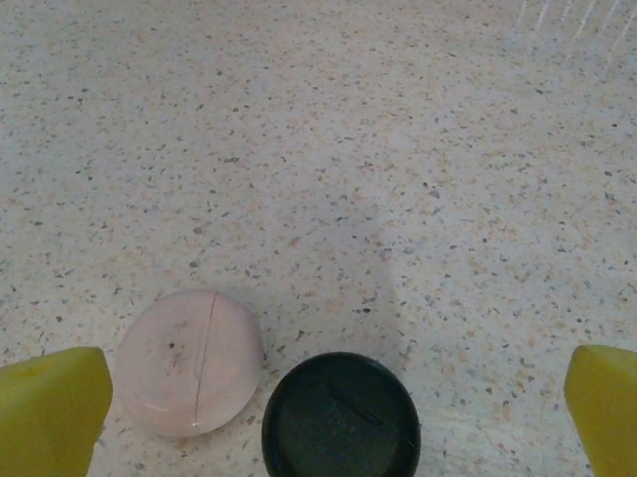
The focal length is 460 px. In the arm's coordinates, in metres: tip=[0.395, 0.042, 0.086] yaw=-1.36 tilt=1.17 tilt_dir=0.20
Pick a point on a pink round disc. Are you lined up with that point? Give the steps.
Pink round disc: at (190, 363)
Spot straight below the gripper: (330, 439)
Offset right in the picture ≈ -0.045 m
Offset up in the picture ≈ 0.022 m
Picture right, in the arm's axes = (cos(yaw), sin(yaw)) = (cos(-1.36), sin(-1.36)) = (0.209, -0.978)
Picture up, in the arm's axes = (-sin(yaw), cos(yaw)) = (0.978, 0.209)
Move = offset right × picture right + offset up × picture up = -0.045 × (0.209, -0.978) + 0.022 × (0.978, 0.209) = (0.012, 0.049) m
Target = tip + move = (0.395, 0.042) + (0.012, 0.049) = (0.407, 0.091) m
Length of the move = √(0.012² + 0.049²) = 0.050 m
Lined up (within 0.02 m)? 0.050 ≥ 0.02, so no
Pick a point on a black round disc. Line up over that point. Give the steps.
Black round disc: at (340, 416)
Spot straight below the gripper: (330, 439)
Offset right in the picture ≈ 0.003 m
Offset up in the picture ≈ 0.006 m
Picture right, in the arm's axes = (cos(yaw), sin(yaw)) = (cos(-1.36), sin(-1.36)) = (0.209, -0.978)
Picture up, in the arm's axes = (-sin(yaw), cos(yaw)) = (0.978, 0.209)
Move = offset right × picture right + offset up × picture up = 0.003 × (0.209, -0.978) + 0.006 × (0.978, 0.209) = (0.006, -0.002) m
Target = tip + move = (0.395, 0.042) + (0.006, -0.002) = (0.401, 0.040) m
Length of the move = √(0.006² + (-0.002)²) = 0.006 m
Lined up before the move (within 0.02 m)? 0.006 < 0.02, so yes
